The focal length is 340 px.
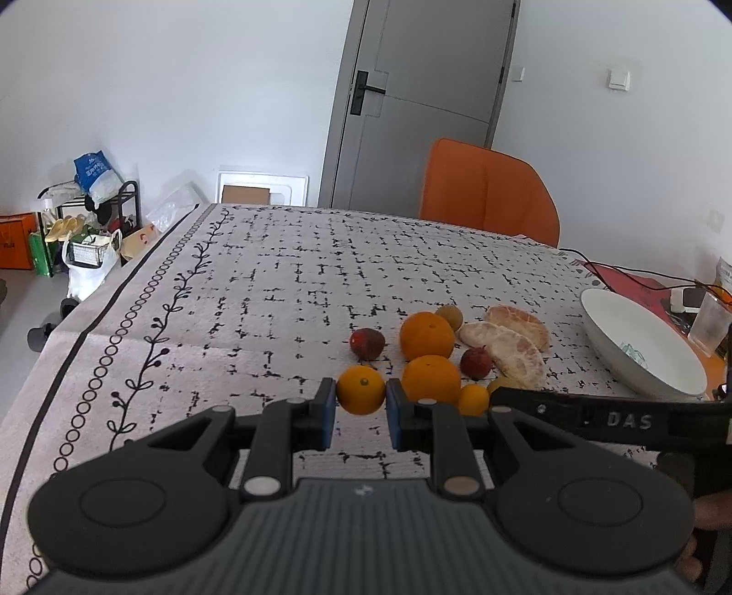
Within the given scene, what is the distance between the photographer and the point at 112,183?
1298 millimetres

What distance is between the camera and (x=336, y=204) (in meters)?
1.732

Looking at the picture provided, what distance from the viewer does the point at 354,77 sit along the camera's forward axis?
4.528 feet

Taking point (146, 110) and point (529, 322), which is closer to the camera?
point (529, 322)

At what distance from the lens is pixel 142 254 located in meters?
0.319

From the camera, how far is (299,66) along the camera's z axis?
1314 mm

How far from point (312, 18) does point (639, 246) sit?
1.673 m

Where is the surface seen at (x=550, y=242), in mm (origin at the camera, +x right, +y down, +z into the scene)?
(538, -182, 864)

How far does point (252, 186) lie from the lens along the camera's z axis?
61.98 inches

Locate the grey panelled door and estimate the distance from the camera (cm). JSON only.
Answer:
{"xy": [421, 105], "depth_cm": 150.8}

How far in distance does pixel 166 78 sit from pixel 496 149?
1774 mm

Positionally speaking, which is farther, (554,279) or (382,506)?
(554,279)

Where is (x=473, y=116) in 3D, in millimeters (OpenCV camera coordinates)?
(598, -1029, 1571)

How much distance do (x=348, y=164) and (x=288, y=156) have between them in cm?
30.8

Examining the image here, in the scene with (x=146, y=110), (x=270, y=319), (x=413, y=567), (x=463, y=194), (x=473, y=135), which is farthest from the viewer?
(x=473, y=135)

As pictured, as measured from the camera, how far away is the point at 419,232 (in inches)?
20.32

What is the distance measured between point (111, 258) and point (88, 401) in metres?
1.465

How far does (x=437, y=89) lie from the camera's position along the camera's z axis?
146.7 cm

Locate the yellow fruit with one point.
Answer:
(501, 383)
